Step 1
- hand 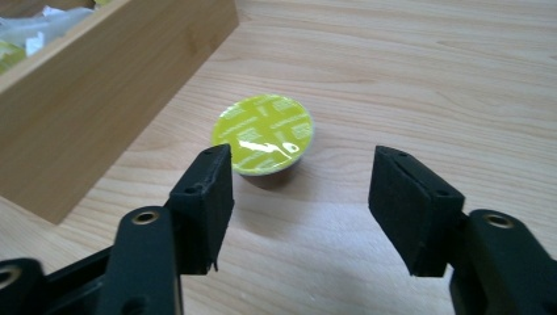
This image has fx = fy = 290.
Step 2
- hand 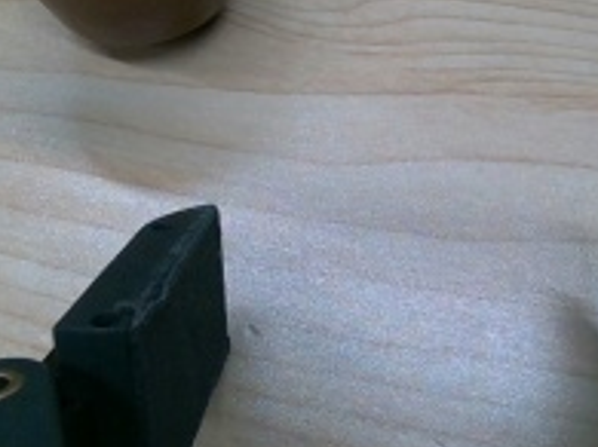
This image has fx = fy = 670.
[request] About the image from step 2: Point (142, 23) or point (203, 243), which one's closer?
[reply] It looks like point (203, 243) is nearer.
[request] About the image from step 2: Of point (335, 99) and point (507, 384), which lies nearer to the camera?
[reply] Point (507, 384), by the look of it.
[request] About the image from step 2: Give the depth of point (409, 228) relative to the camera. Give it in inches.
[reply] Maybe 4.6 inches.
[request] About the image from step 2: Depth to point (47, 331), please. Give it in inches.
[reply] 4.4 inches from the camera.
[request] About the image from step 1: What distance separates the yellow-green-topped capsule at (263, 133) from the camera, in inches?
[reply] About 5.7 inches from the camera.
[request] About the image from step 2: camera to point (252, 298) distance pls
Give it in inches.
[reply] Somewhere near 4.4 inches.
